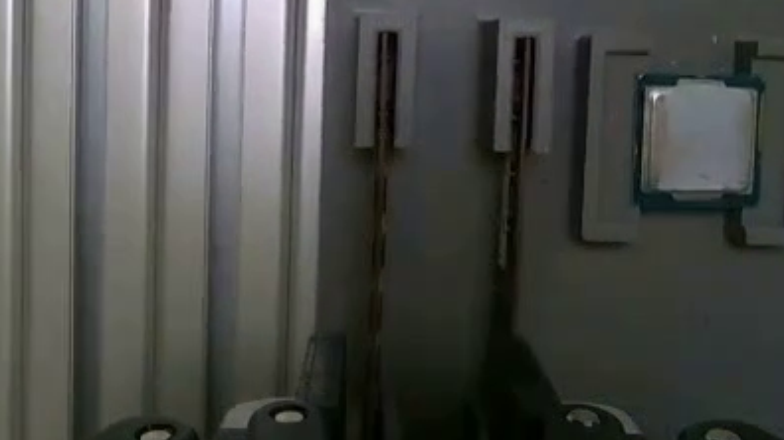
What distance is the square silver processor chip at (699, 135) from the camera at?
21.4 cm
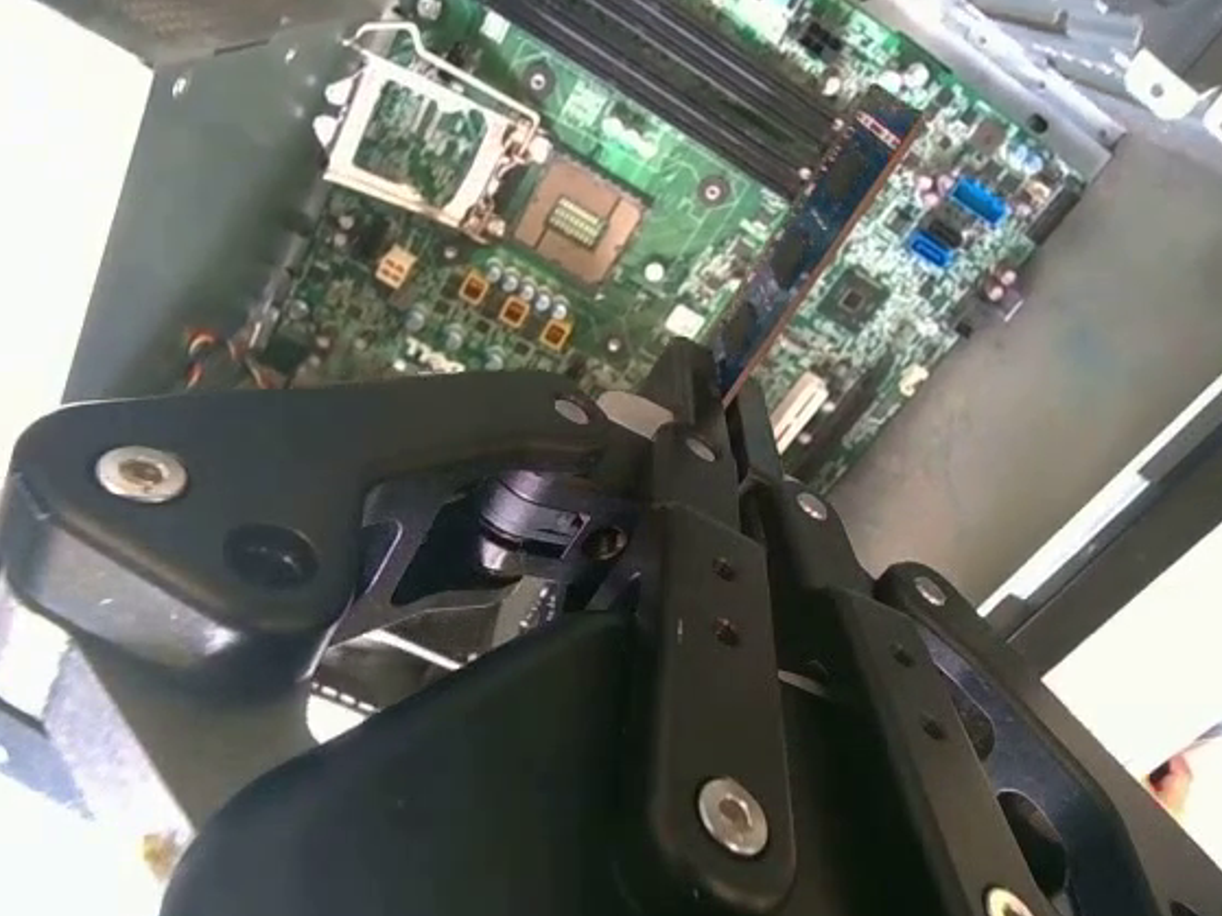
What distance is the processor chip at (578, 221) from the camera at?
33.6 cm
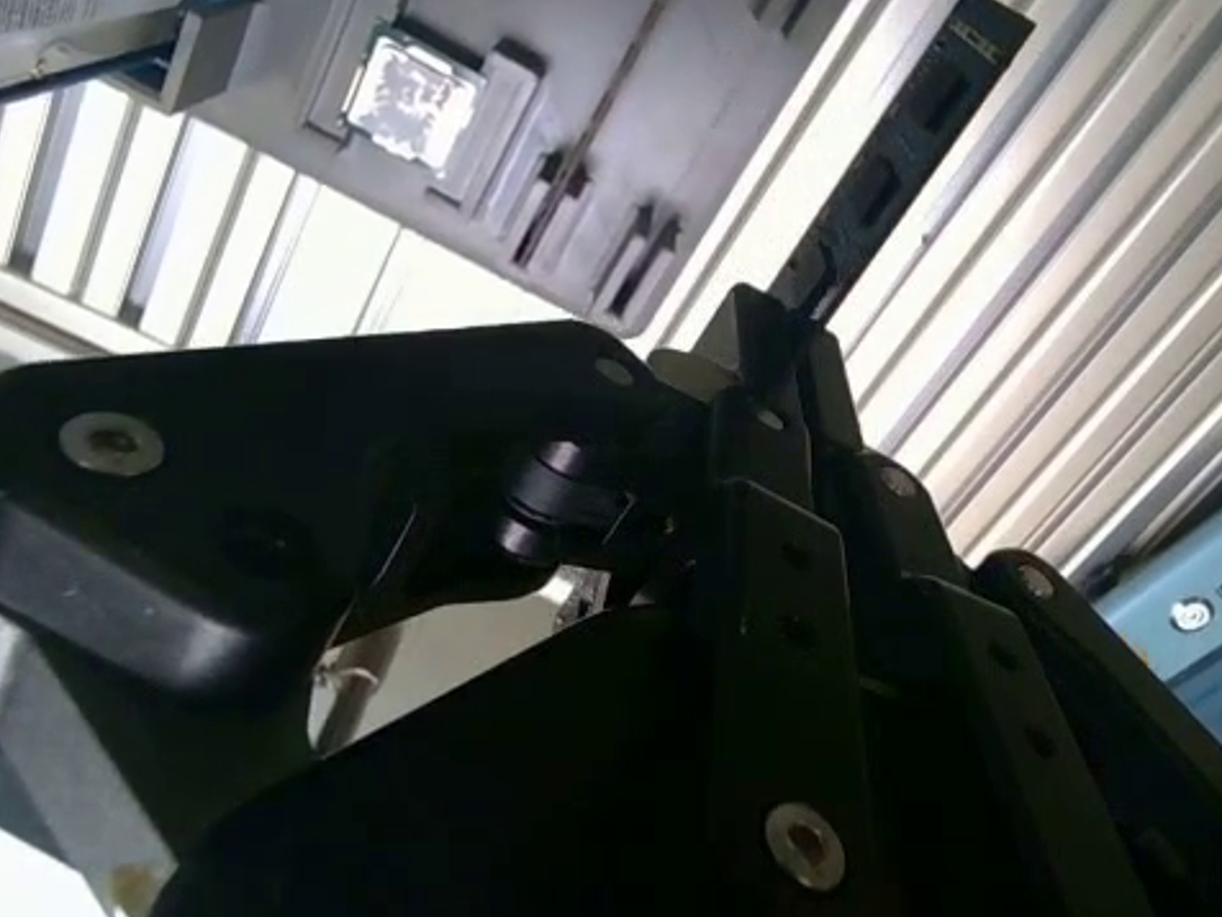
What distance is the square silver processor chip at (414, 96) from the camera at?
31.8 cm
